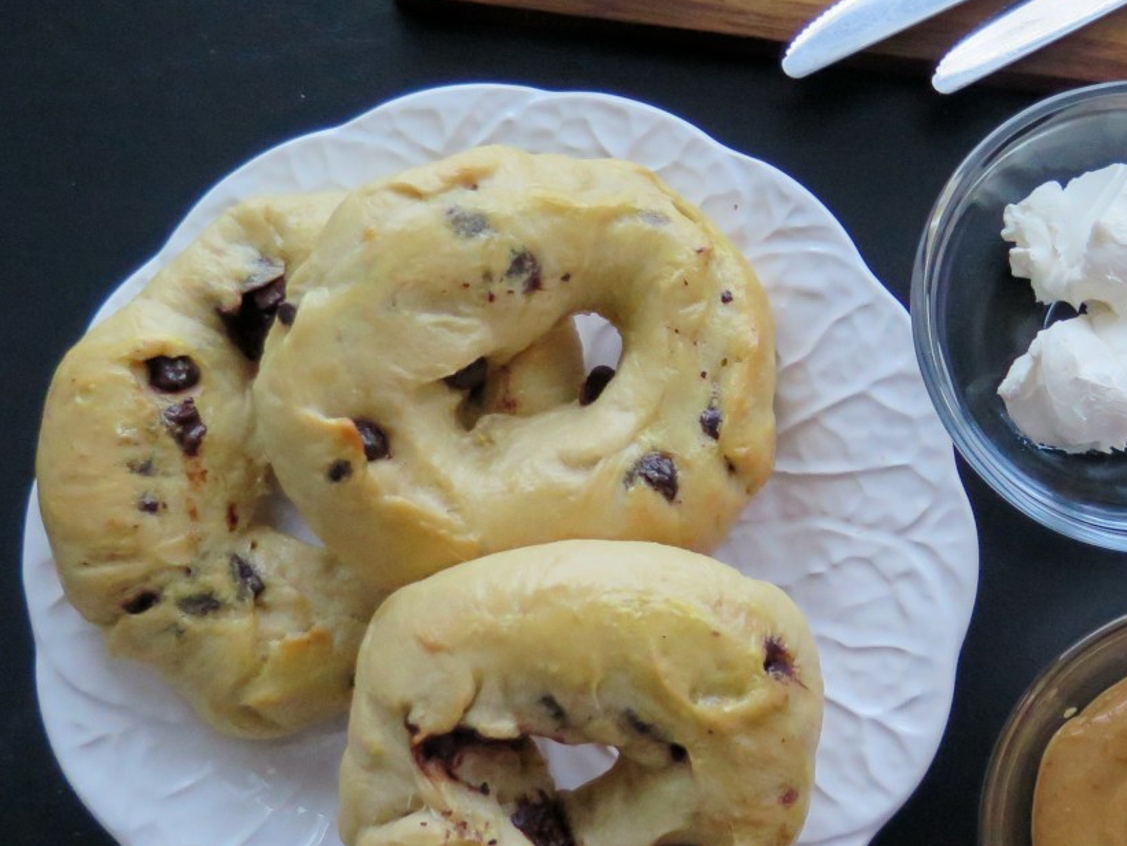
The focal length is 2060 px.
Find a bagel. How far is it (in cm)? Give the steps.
Position in the image: (210, 481)
Endpoints: (214, 224), (218, 731)
Span in the image = sqrt((218 - 214)^2 + (731 - 224)^2) = 507 px
Physical span: about 10.5 cm
Depth = focal length * physical span / span in the image = 2060 * 10.5 / 507 = 42.7 cm
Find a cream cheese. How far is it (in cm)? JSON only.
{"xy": [1102, 235], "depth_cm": 44.8}
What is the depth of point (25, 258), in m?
0.510
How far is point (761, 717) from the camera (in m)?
0.398
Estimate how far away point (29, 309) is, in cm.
50.8
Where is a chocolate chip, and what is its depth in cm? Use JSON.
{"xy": [552, 837], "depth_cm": 40.6}
